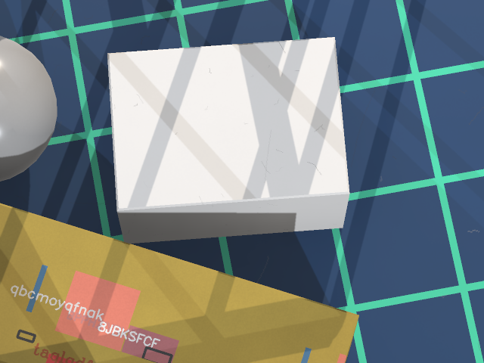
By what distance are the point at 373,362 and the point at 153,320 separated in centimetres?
11.8

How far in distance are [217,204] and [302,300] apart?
5.8 centimetres

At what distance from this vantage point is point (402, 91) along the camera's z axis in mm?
929

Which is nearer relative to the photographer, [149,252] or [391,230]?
[149,252]

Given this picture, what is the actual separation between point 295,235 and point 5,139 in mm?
141

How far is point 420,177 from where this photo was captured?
917mm

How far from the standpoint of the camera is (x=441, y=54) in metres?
0.934

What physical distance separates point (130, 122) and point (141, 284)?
74 millimetres

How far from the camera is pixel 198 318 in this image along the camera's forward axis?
32.65 inches

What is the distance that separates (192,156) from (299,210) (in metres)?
0.054

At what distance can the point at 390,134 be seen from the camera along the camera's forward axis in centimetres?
92.3

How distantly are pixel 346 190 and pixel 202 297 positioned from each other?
79mm

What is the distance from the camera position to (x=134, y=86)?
86.6cm

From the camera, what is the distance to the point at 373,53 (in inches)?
36.76

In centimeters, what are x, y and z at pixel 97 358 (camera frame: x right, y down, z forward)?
(-6.0, 7.3, 82.5)

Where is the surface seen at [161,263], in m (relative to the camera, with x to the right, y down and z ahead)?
(-0.034, 0.034, 0.836)

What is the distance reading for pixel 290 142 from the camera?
2.818 feet

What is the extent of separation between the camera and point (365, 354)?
2.937 ft

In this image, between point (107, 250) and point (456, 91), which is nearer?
point (107, 250)

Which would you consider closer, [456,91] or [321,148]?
[321,148]

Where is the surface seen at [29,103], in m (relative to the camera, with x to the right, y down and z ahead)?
(-0.092, -0.034, 0.868)
